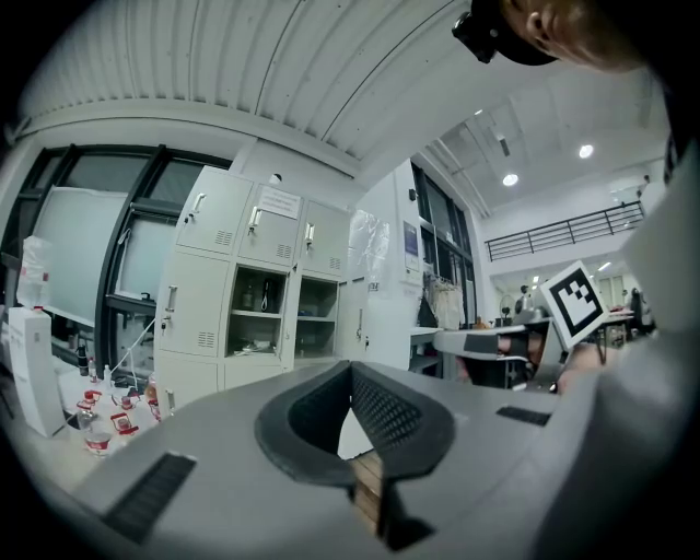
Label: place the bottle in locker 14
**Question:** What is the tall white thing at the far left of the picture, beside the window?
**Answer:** A water dispenser, by the look of it

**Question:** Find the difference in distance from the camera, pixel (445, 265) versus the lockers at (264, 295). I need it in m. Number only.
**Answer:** 2.49

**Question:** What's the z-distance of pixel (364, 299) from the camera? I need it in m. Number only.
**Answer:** 0.73

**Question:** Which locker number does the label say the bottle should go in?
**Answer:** Locker 14

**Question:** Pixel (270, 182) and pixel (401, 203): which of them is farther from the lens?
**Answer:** pixel (401, 203)

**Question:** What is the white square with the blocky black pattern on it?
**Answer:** It is a printed square visual marker, like the tags cameras use for tracking.

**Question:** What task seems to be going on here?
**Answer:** Unclear; the gripper seems to be holding something brownish

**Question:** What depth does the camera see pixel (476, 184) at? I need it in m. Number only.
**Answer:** 3.94

